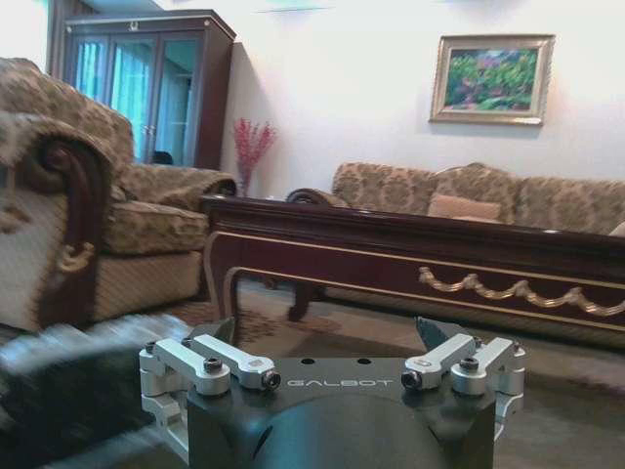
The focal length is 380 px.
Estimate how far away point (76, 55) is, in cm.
351.5
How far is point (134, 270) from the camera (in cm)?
143.7
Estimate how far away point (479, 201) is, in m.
2.58
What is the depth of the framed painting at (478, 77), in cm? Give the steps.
True size ≈ 78.8 cm
Edge pixels: (435, 76), (548, 80)
Size in the image = √((548 − 435)² + (80 − 76)²) = 113 px
Depth = focal length × true size ÷ size in the image = 380 × 78.8 ÷ 113 = 265.0 cm
